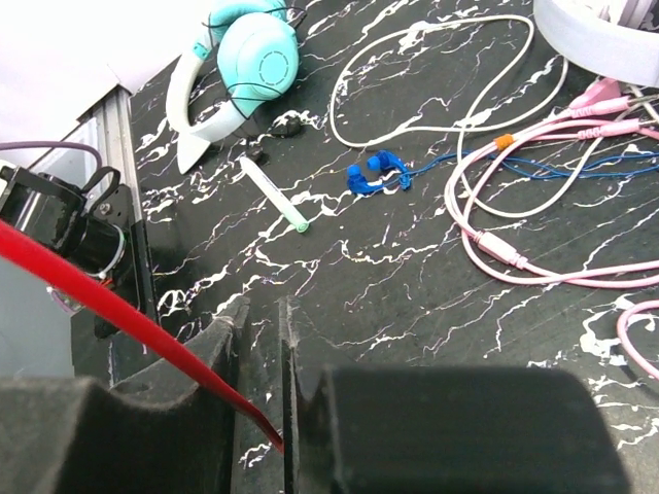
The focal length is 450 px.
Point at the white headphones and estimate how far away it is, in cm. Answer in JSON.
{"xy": [589, 31], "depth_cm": 26.8}
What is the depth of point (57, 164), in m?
0.711
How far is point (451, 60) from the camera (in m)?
0.393
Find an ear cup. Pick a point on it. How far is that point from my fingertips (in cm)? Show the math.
Where the fingertips would meet: at (262, 304), depth ≈ 14.9 cm
Ear cup: at (258, 59), depth ≈ 43.5 cm
Ahead = object depth − fingertip depth = 43.5 − 14.9 = 28.6 cm
Right of the fingertips ≈ -1.9 cm
Down from the fingertips ≈ -20.6 cm
Distance = √(ahead² + right² + down²) = √(28.6² + (-1.9)² + (-20.6)²) = 35.3 cm
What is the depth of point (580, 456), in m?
0.030
